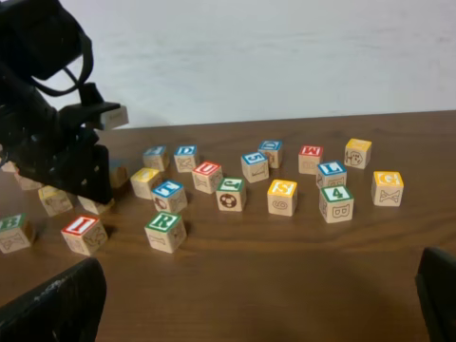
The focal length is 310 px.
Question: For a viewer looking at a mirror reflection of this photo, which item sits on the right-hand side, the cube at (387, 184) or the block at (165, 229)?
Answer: the block

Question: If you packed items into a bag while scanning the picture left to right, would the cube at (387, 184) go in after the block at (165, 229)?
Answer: yes

